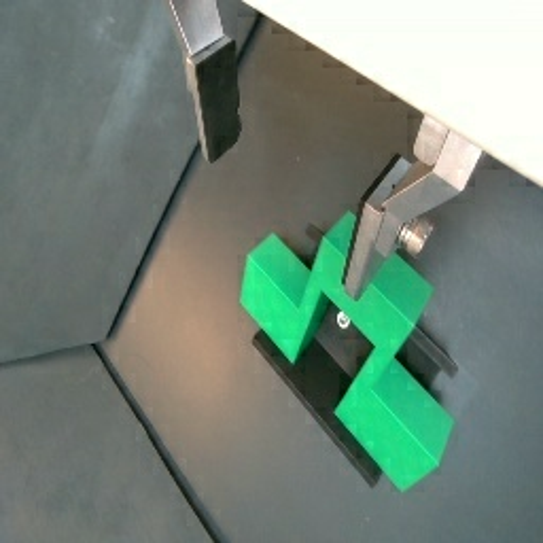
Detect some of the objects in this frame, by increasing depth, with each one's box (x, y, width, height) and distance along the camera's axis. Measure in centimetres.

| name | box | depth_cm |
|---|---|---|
| green zigzag block | [242, 212, 212, 278] | 20.9 |
| black plastic holder | [252, 225, 206, 263] | 26.6 |

